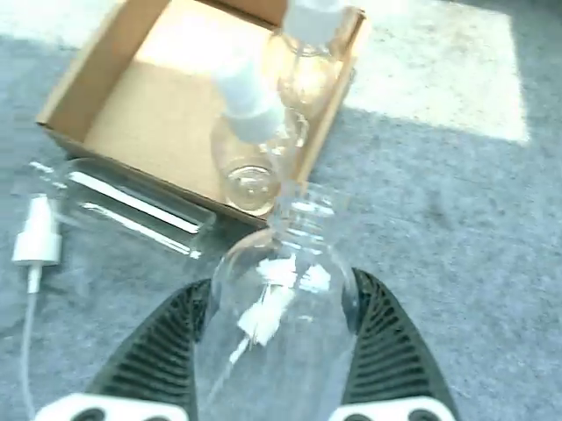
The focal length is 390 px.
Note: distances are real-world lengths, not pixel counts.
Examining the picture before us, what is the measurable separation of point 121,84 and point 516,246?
0.296 meters

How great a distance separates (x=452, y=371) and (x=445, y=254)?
7.4cm

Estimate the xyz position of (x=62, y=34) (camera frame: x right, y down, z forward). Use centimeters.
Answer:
(-16.2, -12.5, 28.0)

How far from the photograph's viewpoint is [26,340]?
228 mm

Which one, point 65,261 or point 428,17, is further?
point 428,17

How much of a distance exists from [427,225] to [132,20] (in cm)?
24.1

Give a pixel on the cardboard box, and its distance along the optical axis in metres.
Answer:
[133,104], 0.270 metres

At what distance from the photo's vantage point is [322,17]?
0.162 meters

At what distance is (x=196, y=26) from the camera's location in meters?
0.290

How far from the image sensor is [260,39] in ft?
0.964

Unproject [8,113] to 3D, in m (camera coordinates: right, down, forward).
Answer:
(-0.187, -0.064, 0.261)

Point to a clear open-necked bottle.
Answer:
[281, 263]

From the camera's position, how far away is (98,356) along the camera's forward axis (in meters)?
0.231

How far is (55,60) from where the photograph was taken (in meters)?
0.274

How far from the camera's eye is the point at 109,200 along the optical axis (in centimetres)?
23.5

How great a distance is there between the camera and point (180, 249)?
0.823 feet

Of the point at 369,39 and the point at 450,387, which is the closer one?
the point at 450,387

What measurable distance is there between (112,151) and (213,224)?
0.272ft

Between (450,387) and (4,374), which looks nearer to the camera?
(4,374)
